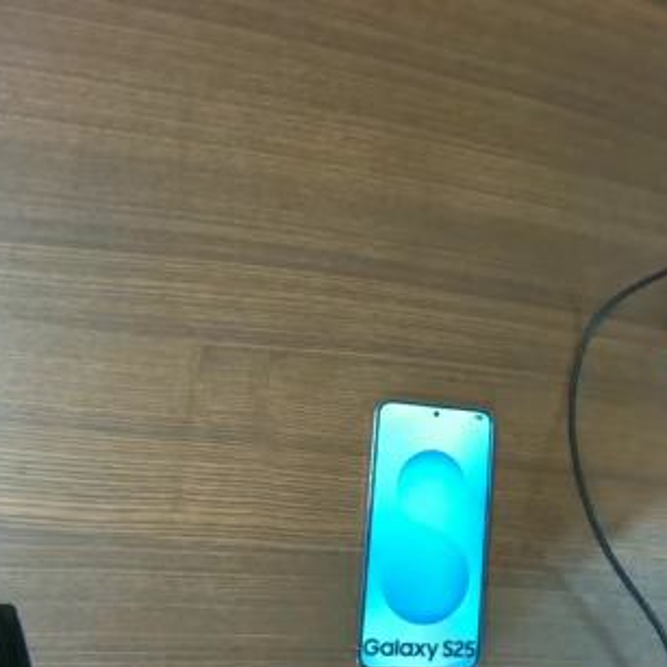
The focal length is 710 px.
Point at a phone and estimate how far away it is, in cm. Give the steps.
Position in the image: (433, 442)
Edges: (368, 535), (487, 542)
Size in pixels = sqrt((487 - 368)^2 + (542 - 535)^2) = 119 px
Real size: about 6.9 cm
Distance = focal length * real size / size in pixels = 710 * 6.9 / 119 = 41.2 cm
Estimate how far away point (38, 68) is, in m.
0.373
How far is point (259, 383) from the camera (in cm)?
38.5
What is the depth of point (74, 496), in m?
0.353
